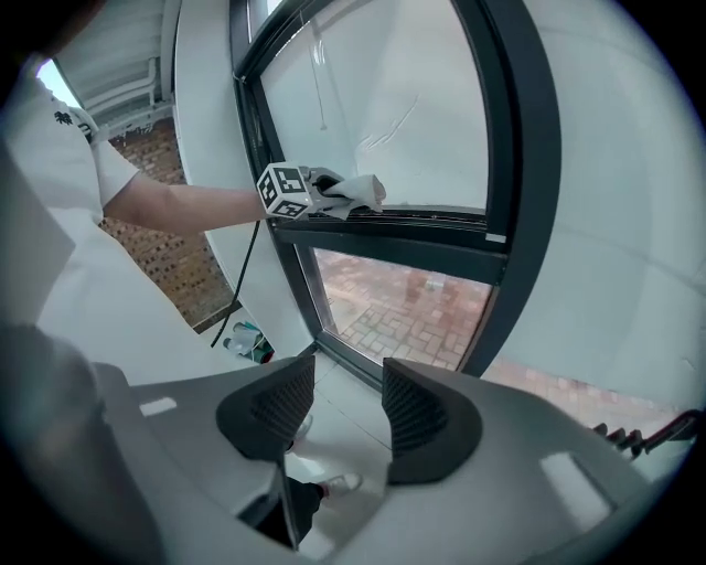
Tell me how far into the scene the white fluffy cloth @ (361, 189) sits, measured from the camera.
=> 308 millimetres
Please report the distance between the lens and the point at (303, 331).
=> 1040 millimetres
Need to know if the point at (479, 343) is further from the camera than the point at (210, 334).
=> no
the depth at the point at (490, 350)?
=> 292 millimetres
Say which is nearer to the lens: the point at (241, 374) or the point at (489, 168).
=> the point at (241, 374)
